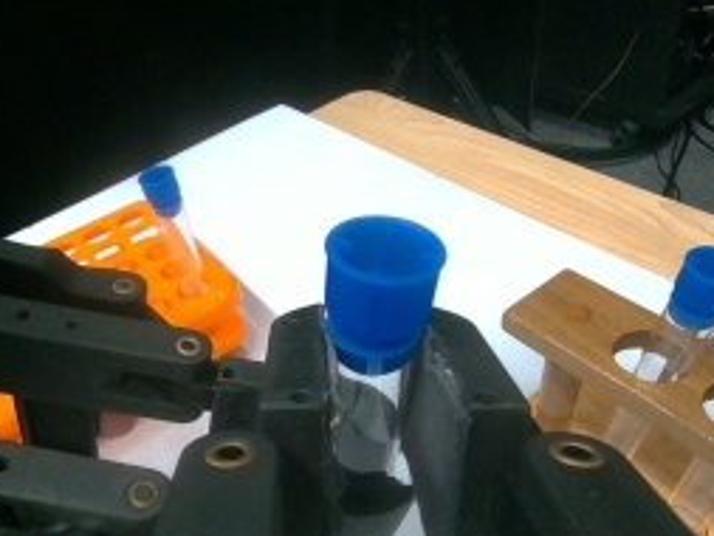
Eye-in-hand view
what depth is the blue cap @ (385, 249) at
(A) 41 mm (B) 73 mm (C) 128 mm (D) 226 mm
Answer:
(B)
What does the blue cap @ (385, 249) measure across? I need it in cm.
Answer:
1.2 cm
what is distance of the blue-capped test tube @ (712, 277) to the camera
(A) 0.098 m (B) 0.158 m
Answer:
(B)
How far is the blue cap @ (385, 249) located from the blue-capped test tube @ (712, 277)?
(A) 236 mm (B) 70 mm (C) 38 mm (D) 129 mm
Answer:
(D)
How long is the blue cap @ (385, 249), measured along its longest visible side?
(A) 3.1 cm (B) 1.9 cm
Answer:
(B)
